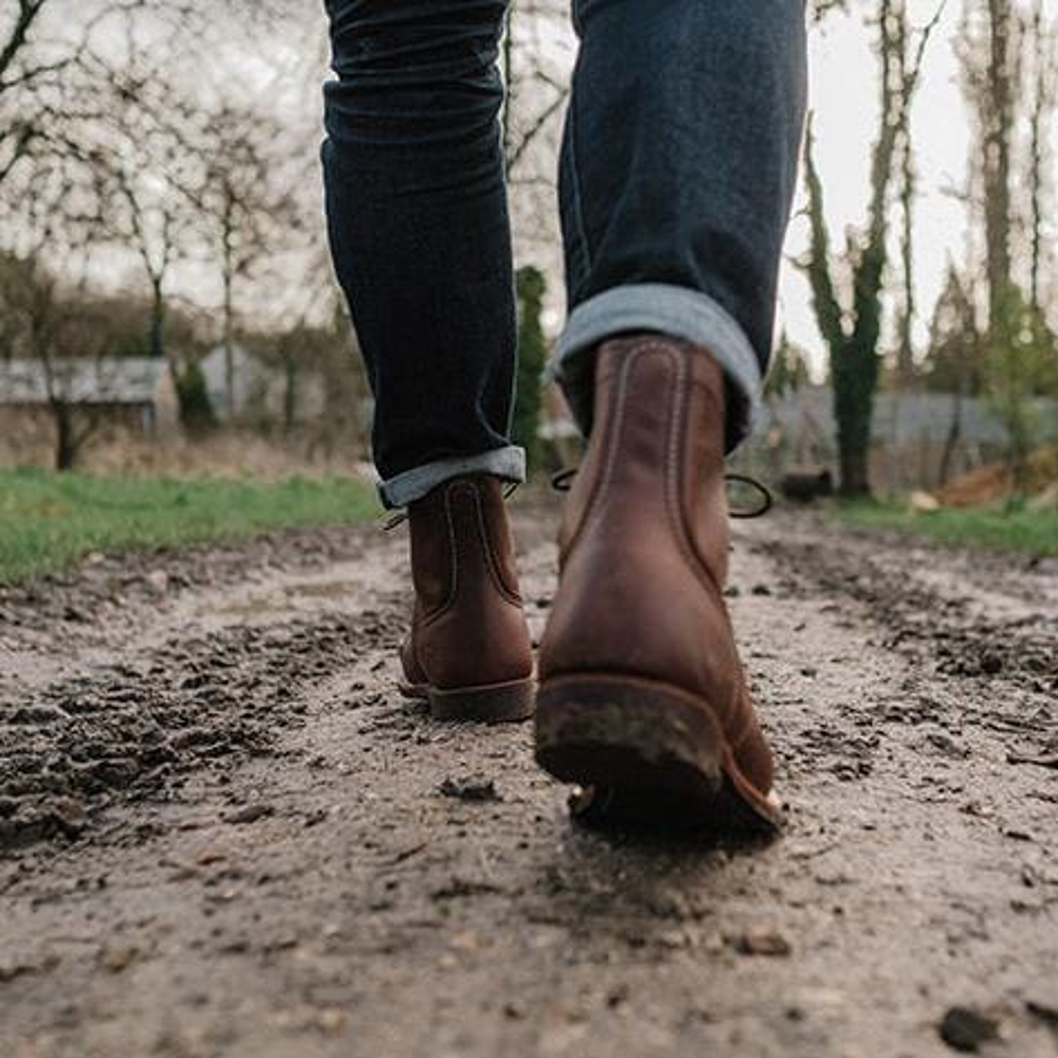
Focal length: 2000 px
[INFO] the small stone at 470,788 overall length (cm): 3
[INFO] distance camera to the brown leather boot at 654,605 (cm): 87
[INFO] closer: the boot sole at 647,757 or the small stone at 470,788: boot sole
